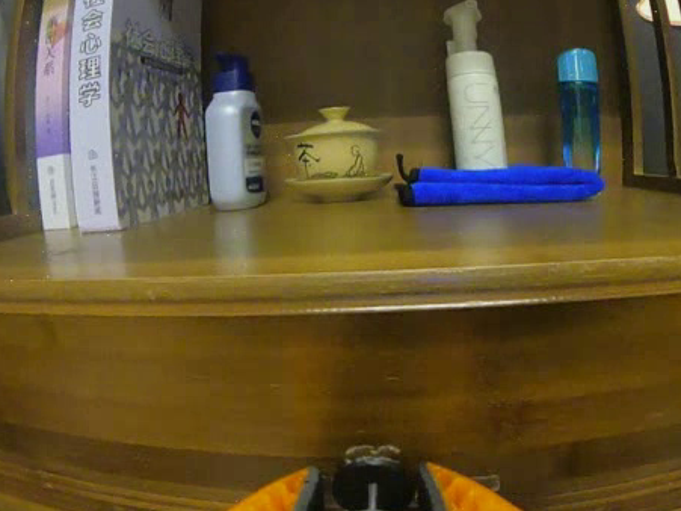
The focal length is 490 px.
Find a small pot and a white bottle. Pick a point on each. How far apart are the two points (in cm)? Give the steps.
Small pot: pixel (337, 147), depth ≈ 35.8 cm
White bottle: pixel (471, 67), depth ≈ 37.1 cm
Difference in the image plane ≈ 13.9 cm
Depth difference = 37.1 - 35.8 = 1.3 cm
Distance = √(difference in the image plane² + depth difference²) = √(13.9² + 1.3²) = 14.0 cm
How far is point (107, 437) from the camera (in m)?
0.156
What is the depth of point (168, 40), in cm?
34.1
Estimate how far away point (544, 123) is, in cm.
45.9
